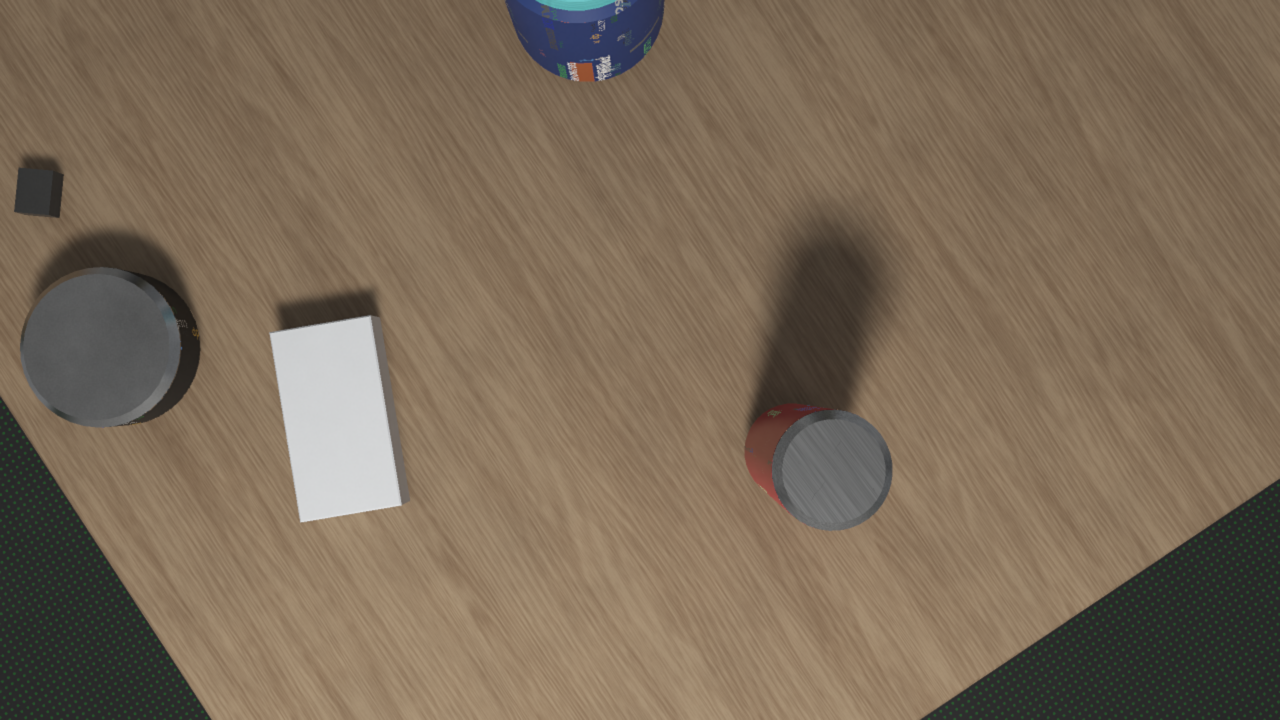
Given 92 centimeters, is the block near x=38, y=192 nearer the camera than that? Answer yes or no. Yes.
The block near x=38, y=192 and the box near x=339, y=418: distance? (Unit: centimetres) Approximately 21.0 centimeters.
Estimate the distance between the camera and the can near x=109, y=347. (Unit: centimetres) Approximately 57.4 centimeters.
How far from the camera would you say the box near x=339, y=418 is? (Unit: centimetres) Approximately 58.5 centimeters.
